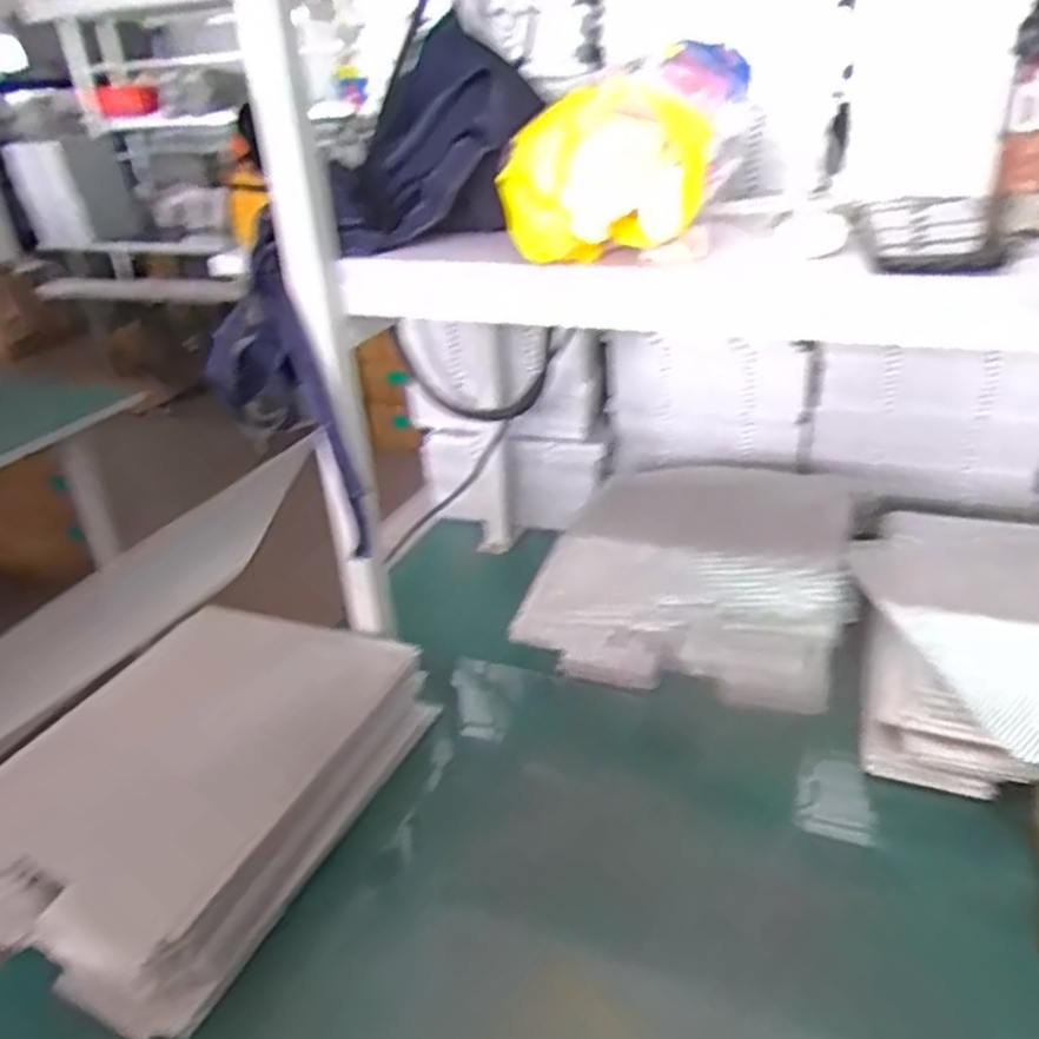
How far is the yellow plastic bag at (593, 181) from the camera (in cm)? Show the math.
Edges: (496, 178), (708, 177)
Physical size ≈ 15.1 cm
Size in pixels = √((708 - 496)² + (178 - 177)²) = 212 px
Focal length ≈ 790 px
Distance from the camera = focal length × physical size / size in pixels = 790 × 15.1 / 212 = 56.3 cm
